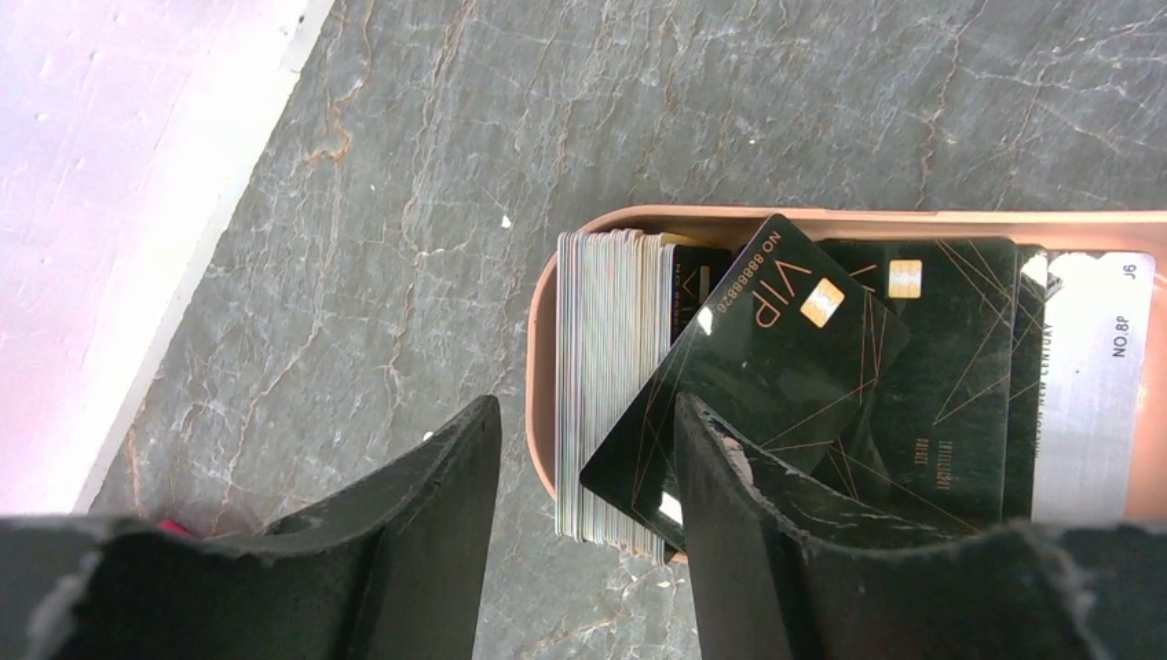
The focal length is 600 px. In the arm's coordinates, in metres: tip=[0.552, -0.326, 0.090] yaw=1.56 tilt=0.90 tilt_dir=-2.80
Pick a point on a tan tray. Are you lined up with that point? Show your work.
Tan tray: pixel (1131, 230)
Going straight down, the gripper lands at: (600, 400)
Gap right in the picture ~ 0.121 m
Gap up in the picture ~ 0.042 m
Picture right, in the arm's axes = (cos(yaw), sin(yaw)) = (cos(1.56), sin(1.56)) = (0.011, 1.000)
Picture up, in the arm's axes = (-sin(yaw), cos(yaw)) = (-1.000, 0.011)
Move = gap right * picture right + gap up * picture up = 0.121 * (0.011, 1.000) + 0.042 * (-1.000, 0.011) = (-0.041, 0.121) m
Target = tip + move = (0.552, -0.326) + (-0.041, 0.121) = (0.511, -0.205) m
Distance to move = sqrt((-0.041)**2 + 0.121**2) = 0.128 m
Lined up (within 0.02 m)? 0.128 >= 0.02, so no
